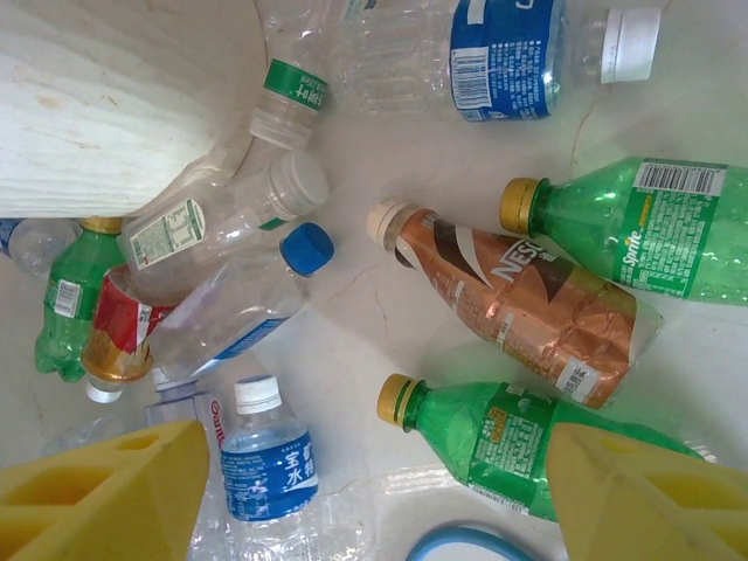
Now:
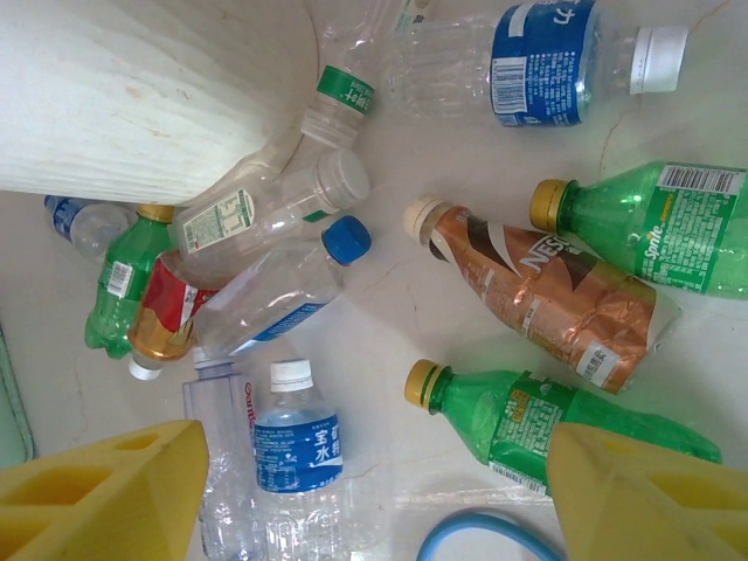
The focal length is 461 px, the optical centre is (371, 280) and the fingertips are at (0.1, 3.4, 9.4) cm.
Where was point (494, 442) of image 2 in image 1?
[473, 464]
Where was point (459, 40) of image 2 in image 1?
[415, 28]
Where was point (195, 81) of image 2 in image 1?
[123, 84]
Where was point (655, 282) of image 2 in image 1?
[634, 287]
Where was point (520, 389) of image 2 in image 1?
[498, 407]
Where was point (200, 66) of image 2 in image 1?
[127, 66]
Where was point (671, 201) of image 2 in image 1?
[649, 204]
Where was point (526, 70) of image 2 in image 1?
[488, 61]
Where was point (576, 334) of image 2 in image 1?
[554, 350]
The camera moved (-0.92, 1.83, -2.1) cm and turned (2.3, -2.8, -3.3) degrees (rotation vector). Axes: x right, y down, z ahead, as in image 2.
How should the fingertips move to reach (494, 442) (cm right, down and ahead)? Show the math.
In image 1: (473, 464)
Lens distortion: small
With the camera's turn undone = (473, 464) rotated by (-2.3, 2.8, 3.3) degrees = (487, 495)
Shift in y = 495 - 442 = 53 px
Pixels from centre = 495 - 280 = 215 px
Depth = (focal length * move down - pixels from centre * move ahead) / shift = (461 * 1.83 - 215 * (-2.1)) / 53 = (843.63 - (-451.5)) / 53 = 1295.13 / 53 = 24.4 cm
Right of the camera = (x - centre x) * depth / focal length = (494 - 371) * 24.4 / 461 = 6.5 cm
Down from the camera = (y - centre y) * depth / focal length = (442 - 280) * 24.4 / 461 = 8.6 cm
From the fingertips = (right, down, depth) - fingertips = (6.5, 8.6, 24.4) - (0.1, 3.4, 9.4) = (6.4, 5.2, 15.0) cm
Between the fingers? no
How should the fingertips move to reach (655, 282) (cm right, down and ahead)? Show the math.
In image 1: (634, 287)
Lens distortion: small
With the camera's turn undone = (634, 287) rotated by (-2.3, 2.8, 3.3) degrees = (664, 322)
Shift in y = 322 - 282 = 40 px
Pixels from centre = 322 - 280 = 42 px
Depth = (focal length * move down - pixels from centre * move ahead) / shift = (461 * 1.83 - 42 * (-2.1)) / 40 = (843.63 - (-88.2)) / 40 = 931.83 / 40 = 23.3 cm
Right of the camera = (x - centre x) * depth / focal length = (655 - 371) * 23.3 / 461 = 14.4 cm
Down from the camera = (y - centre y) * depth / focal length = (282 - 280) * 23.3 / 461 = 0.1 cm
From the fingertips = (right, down, depth) - fingertips = (14.4, 0.1, 23.3) - (0.1, 3.4, 9.4) = (14.3, -3.3, 13.9) cm
Between the fingers? no
